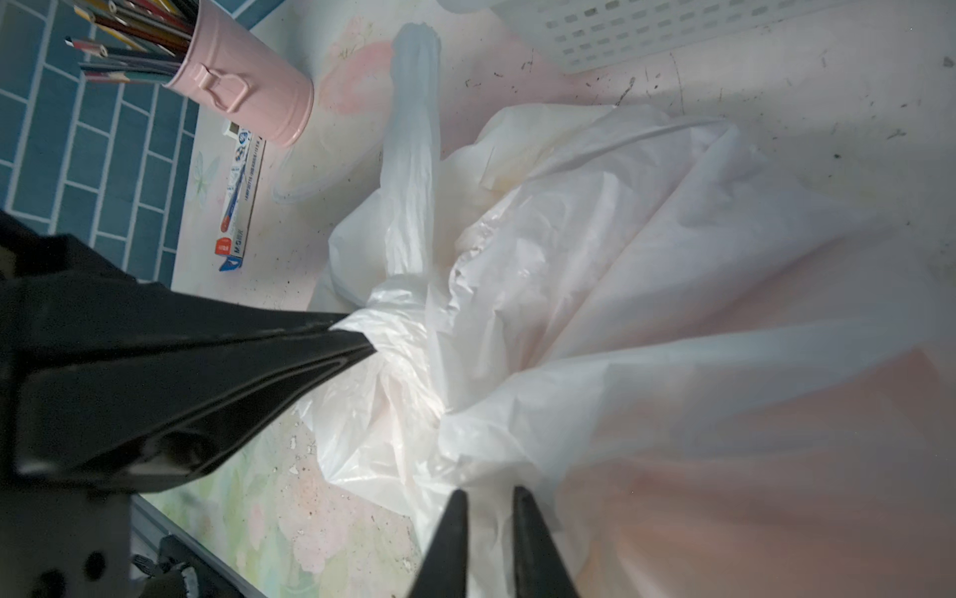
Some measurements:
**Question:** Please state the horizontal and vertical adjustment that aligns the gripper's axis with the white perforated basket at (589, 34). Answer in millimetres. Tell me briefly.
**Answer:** Move 60 millimetres to the right and 133 millimetres up.

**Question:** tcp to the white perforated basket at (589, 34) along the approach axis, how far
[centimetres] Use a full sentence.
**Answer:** Depth-wise, along the approach, the white perforated basket at (589, 34) lies in front of the fingers by 16.9 centimetres.

